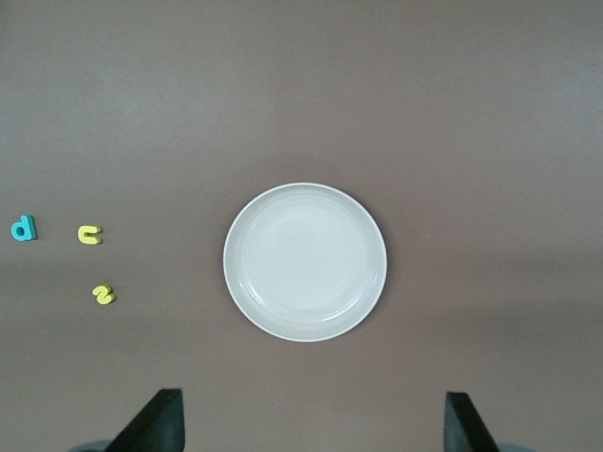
Across, is the empty beige plate bigger than 20 in?
No.
Give the depth of the empty beige plate relative to the camera. No need to be exact.
~22 in.
